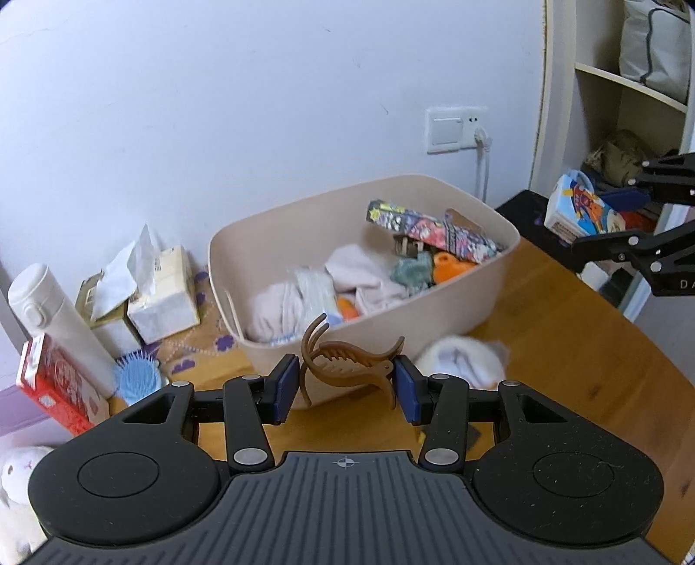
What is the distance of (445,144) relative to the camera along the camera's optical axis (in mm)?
567

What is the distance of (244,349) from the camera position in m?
0.222

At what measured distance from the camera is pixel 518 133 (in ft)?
2.128

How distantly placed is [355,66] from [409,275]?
320 millimetres

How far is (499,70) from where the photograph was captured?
51.7 centimetres

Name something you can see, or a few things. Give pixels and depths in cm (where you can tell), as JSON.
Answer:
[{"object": "wall socket", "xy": [456, 130], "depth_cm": 56.0}, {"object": "white flask", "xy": [52, 321]}, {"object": "wooden desk", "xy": [587, 348], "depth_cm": 31.1}, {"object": "patterned box", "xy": [434, 230], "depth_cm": 32.8}, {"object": "tissue box", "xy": [161, 291], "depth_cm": 34.9}, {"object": "white cloth", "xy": [464, 361], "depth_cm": 28.0}]

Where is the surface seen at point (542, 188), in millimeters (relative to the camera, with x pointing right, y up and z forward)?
(569, 269, 786)

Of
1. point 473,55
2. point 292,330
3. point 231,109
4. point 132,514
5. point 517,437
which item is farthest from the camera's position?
point 473,55

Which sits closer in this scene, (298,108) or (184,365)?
(184,365)

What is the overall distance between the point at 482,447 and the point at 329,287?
217mm

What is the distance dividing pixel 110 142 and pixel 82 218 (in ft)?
0.382

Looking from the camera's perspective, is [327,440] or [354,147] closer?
[327,440]

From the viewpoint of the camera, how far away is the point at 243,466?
0.185 ft

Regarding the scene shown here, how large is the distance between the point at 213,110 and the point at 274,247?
204 mm

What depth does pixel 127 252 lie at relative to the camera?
396mm

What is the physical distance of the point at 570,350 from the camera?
1.028 ft

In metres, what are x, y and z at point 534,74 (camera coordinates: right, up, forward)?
(0.454, 0.497, 0.564)

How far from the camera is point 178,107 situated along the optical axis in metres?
0.330
